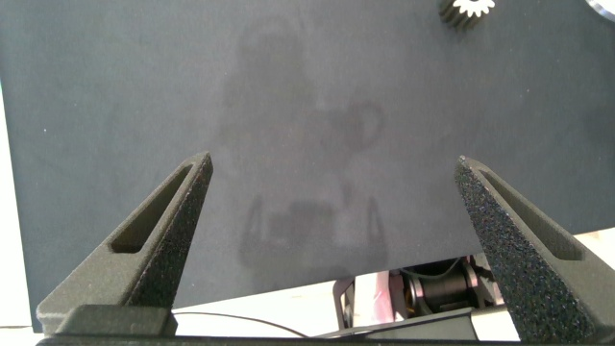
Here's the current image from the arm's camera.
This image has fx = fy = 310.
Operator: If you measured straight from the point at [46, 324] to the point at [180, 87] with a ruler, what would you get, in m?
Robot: About 0.271 m
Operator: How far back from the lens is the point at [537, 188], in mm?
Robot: About 301 mm
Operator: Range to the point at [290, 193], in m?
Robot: About 0.296 m
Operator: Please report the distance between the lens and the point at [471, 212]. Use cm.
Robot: About 11.4 cm
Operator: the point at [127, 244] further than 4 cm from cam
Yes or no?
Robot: Yes
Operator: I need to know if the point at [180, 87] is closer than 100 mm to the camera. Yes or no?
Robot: No
